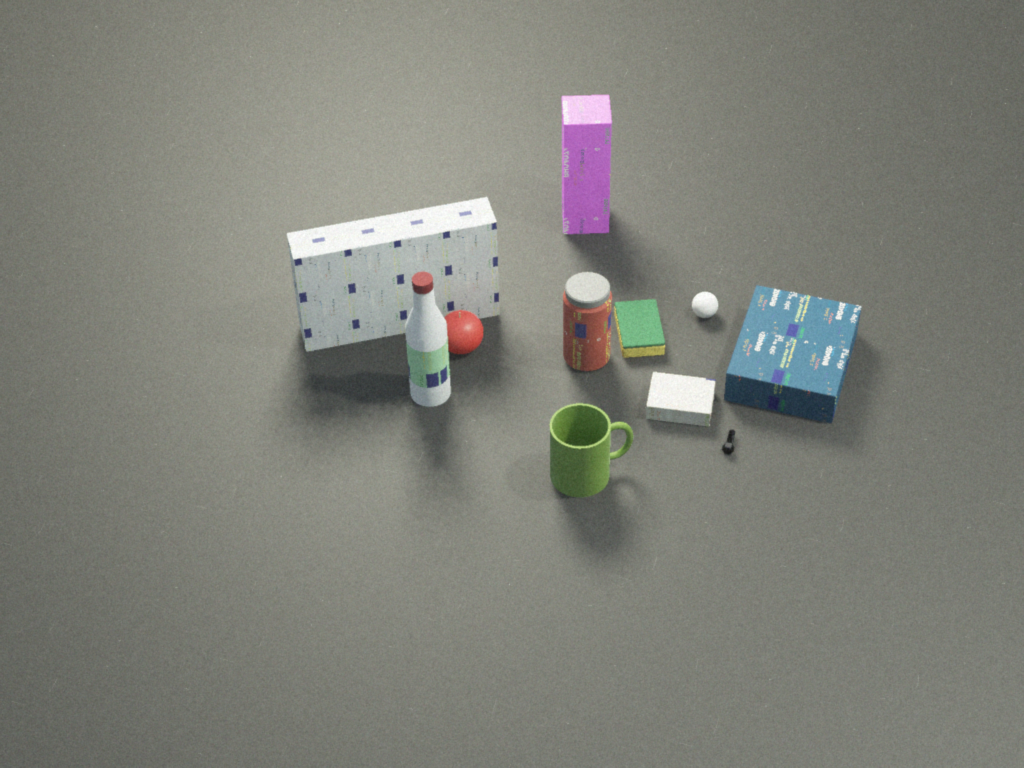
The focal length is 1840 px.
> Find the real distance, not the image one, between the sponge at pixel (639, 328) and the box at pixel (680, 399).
Around 0.5 feet.
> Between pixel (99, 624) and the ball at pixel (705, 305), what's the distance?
Around 3.4 feet.
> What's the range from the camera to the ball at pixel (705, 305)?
Around 9.3 feet.
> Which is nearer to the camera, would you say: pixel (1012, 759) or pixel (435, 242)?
Pixel (1012, 759).
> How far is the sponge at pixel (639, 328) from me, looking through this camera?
Around 9.2 feet.
